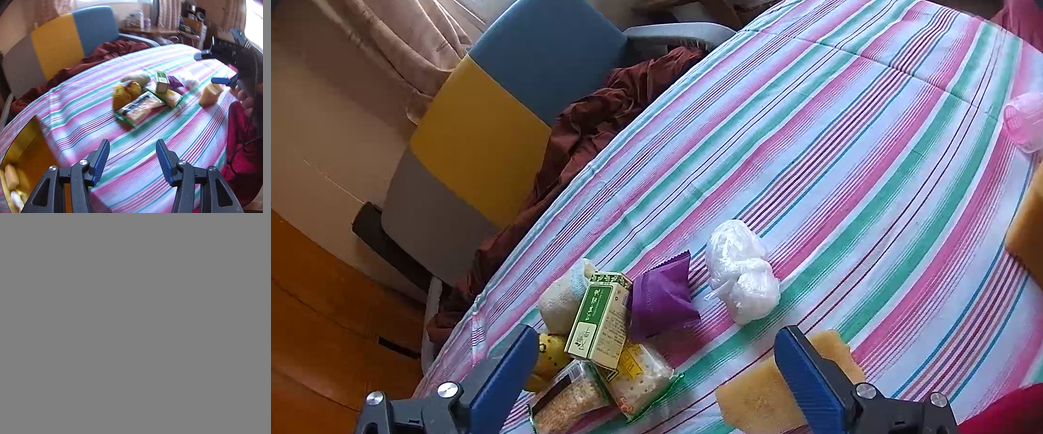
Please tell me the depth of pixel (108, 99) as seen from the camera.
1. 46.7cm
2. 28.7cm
2
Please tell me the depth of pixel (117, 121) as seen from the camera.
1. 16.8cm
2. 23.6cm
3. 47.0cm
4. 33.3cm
2
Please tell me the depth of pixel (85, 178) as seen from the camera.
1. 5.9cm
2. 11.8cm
1
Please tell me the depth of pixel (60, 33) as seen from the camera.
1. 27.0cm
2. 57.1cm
2
